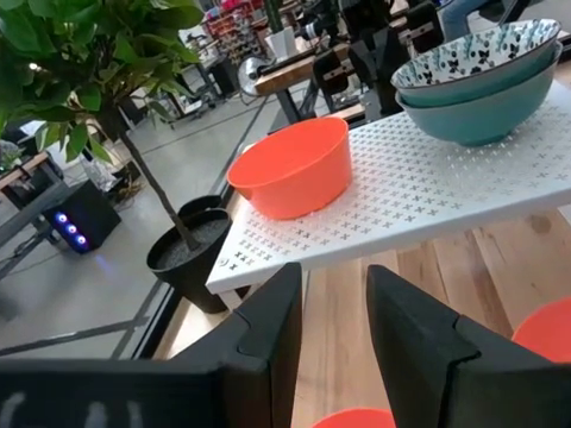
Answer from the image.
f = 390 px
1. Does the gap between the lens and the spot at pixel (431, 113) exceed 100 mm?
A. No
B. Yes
B
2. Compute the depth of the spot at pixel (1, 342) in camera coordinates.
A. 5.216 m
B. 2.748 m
B
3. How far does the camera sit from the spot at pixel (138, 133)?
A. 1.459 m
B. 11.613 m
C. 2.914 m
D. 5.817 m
D
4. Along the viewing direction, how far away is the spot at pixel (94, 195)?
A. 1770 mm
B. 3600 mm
B
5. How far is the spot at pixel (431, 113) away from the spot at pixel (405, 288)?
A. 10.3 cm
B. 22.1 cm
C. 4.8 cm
B
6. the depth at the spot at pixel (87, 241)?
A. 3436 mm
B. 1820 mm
A
